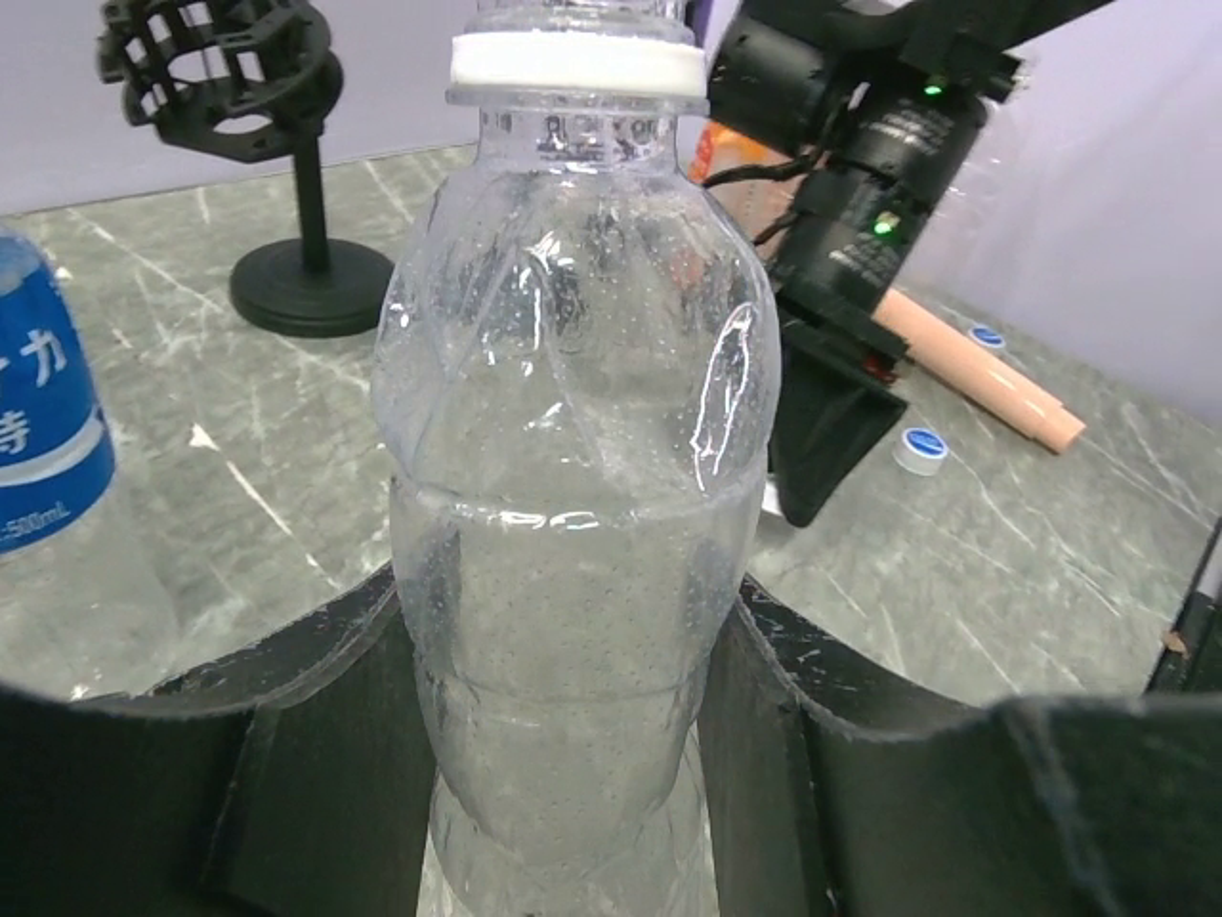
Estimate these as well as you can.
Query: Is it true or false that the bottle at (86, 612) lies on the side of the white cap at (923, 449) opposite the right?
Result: true
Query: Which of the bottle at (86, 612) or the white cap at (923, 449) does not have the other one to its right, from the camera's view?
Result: the white cap
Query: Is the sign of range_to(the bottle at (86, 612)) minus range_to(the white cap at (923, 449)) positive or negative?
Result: negative
